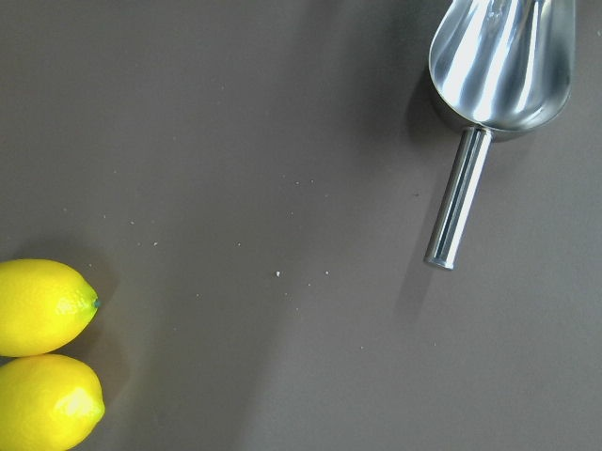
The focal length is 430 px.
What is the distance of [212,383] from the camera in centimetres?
33.1

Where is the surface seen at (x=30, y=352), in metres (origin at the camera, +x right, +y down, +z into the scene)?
(-0.184, 0.087, 0.293)

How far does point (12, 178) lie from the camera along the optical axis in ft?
1.13

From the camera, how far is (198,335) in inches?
13.10

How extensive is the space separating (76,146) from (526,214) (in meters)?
0.35

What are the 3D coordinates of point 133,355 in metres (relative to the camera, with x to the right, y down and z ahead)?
(-0.130, 0.101, 0.335)

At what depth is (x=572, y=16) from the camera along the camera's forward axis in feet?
0.97

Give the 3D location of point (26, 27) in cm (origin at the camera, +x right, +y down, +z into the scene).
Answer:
(-22.2, -15.9, 34.9)

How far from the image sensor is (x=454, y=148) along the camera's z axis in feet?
1.08

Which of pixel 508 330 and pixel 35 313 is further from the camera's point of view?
pixel 508 330

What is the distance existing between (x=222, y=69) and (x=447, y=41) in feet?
0.55

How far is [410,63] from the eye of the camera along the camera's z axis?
33.3 centimetres

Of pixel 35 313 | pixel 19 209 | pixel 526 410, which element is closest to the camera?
pixel 35 313

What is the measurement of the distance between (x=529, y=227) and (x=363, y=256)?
124 millimetres

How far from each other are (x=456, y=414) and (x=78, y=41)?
1.346 feet

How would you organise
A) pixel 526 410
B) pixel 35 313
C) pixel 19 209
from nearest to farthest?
pixel 35 313
pixel 526 410
pixel 19 209

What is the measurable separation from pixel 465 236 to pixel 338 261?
97 millimetres

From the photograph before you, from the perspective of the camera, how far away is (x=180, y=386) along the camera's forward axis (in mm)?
332

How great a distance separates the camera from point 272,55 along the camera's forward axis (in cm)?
33.8

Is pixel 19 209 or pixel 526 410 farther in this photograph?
pixel 19 209

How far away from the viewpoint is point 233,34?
340mm

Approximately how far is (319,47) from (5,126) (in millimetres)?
258

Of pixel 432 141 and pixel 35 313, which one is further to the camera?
pixel 432 141
